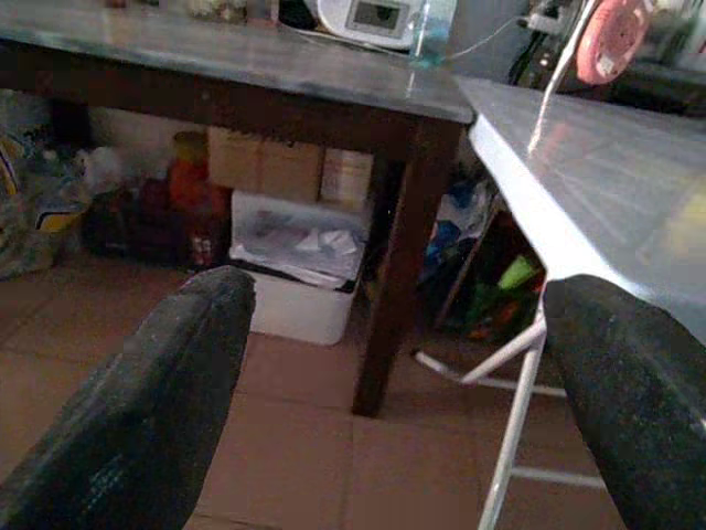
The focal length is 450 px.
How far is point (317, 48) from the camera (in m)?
0.833
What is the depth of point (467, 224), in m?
0.988
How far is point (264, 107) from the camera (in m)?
0.632
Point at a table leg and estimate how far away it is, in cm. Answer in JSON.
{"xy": [427, 170], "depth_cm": 68.3}
